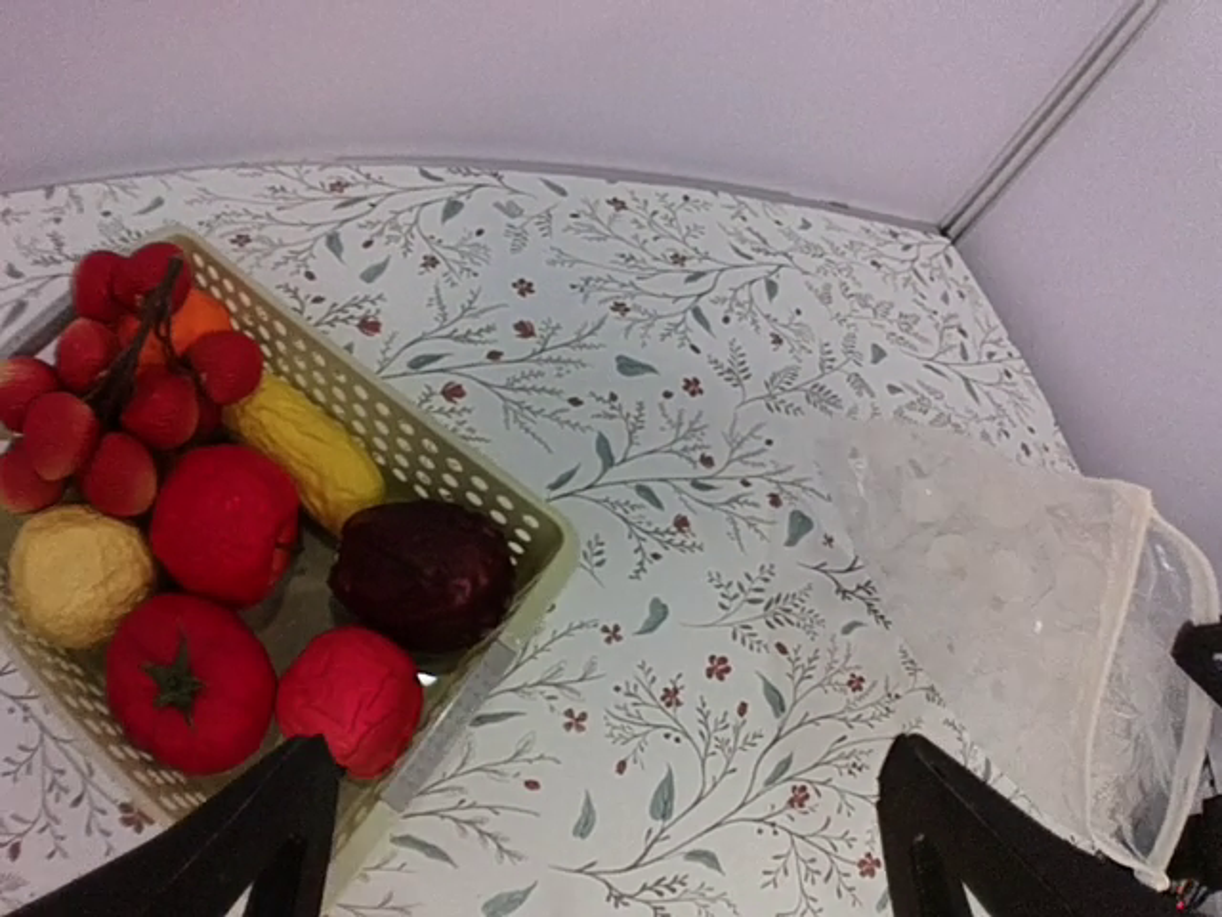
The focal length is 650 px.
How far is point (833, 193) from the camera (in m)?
0.695
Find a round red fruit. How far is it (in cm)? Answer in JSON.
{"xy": [96, 300], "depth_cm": 23.8}
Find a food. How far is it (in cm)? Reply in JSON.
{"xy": [188, 669], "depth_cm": 21.7}
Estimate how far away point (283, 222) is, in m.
0.422
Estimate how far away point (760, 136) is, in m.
0.593
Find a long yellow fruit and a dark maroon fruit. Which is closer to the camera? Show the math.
Long yellow fruit: at (277, 421), depth ≈ 30.3 cm
Dark maroon fruit: at (422, 572), depth ≈ 26.6 cm
Depths: 26.6 < 30.3
Closer to the camera: dark maroon fruit
